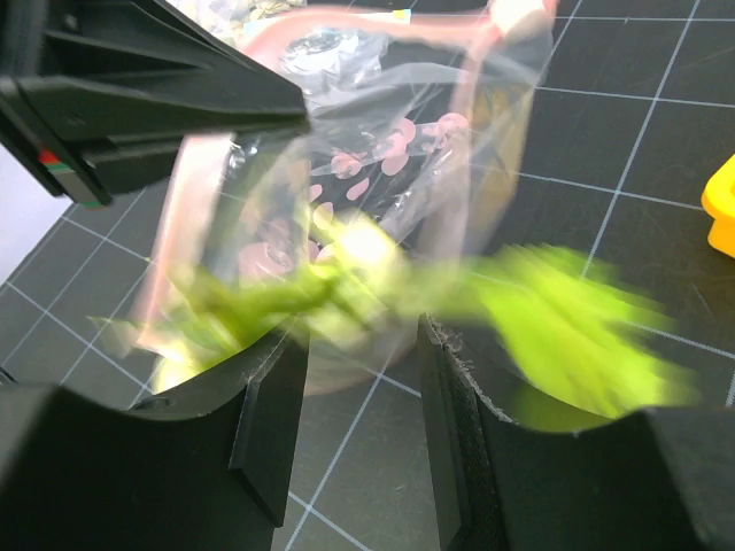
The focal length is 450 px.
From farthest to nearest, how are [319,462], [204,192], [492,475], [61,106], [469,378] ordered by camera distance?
[319,462]
[204,192]
[61,106]
[469,378]
[492,475]

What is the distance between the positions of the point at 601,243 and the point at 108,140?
0.33m

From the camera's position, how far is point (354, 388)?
35.4 cm

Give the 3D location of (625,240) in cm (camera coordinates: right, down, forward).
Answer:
(19.5, -2.6, 34.0)

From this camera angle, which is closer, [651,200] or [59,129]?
[59,129]

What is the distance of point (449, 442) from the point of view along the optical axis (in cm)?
8.8

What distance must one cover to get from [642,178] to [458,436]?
36.1 centimetres

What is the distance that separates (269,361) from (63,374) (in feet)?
1.57

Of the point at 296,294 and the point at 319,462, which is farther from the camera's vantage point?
the point at 319,462

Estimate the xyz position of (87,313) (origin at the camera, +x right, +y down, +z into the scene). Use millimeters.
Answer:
(-315, 44, 500)

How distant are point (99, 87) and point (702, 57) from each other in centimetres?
48.2

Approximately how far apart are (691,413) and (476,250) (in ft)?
1.16

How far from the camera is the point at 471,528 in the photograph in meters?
0.07

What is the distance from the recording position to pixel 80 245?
1.861ft

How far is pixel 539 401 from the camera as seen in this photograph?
73mm

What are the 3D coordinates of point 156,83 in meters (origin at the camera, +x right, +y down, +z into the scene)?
(-0.070, -0.063, 0.146)

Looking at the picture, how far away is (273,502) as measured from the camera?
92 mm

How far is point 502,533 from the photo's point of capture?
0.06 meters

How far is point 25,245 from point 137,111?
1.990ft

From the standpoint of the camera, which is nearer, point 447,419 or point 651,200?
point 447,419

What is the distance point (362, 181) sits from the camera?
442 mm

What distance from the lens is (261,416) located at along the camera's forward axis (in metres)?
0.09

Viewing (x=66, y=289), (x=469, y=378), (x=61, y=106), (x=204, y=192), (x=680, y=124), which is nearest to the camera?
(x=469, y=378)
